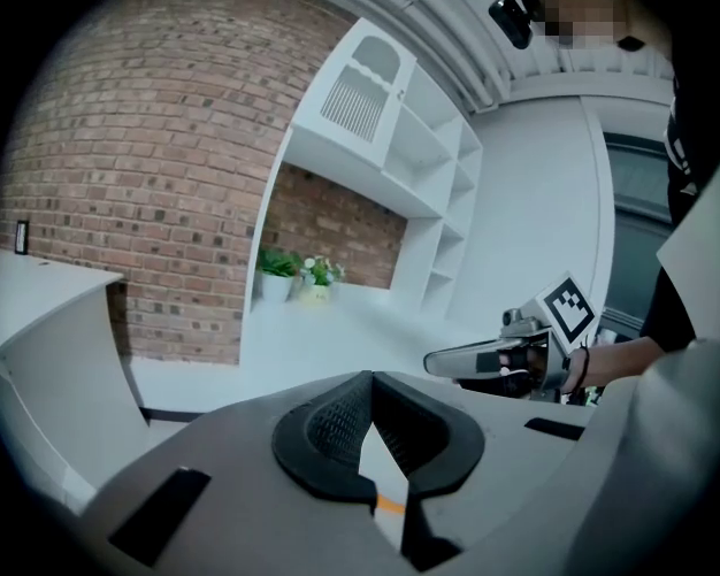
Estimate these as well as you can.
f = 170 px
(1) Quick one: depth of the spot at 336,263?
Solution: 85.5 centimetres.
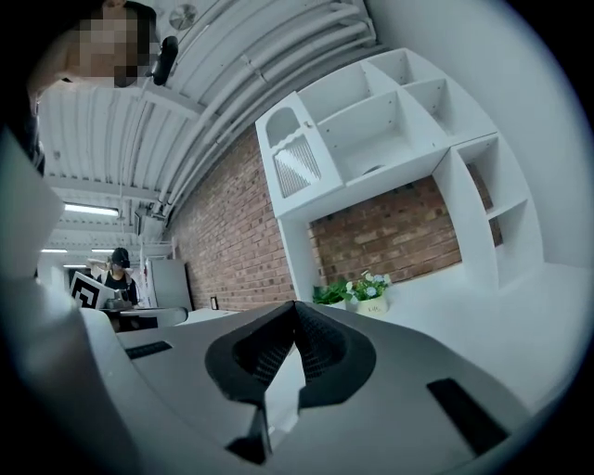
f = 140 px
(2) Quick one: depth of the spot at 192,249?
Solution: 176.5 centimetres.
